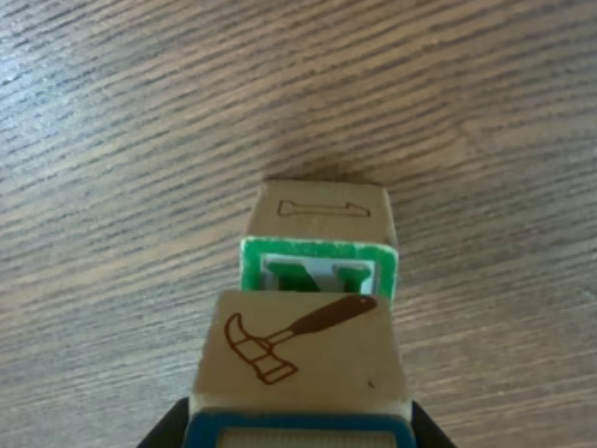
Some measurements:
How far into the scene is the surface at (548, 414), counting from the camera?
16 cm
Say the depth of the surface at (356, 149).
13 cm
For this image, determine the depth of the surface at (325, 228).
11 cm
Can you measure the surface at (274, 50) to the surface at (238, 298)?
5 cm
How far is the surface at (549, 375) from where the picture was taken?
15 cm
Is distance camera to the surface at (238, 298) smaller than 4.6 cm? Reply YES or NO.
NO
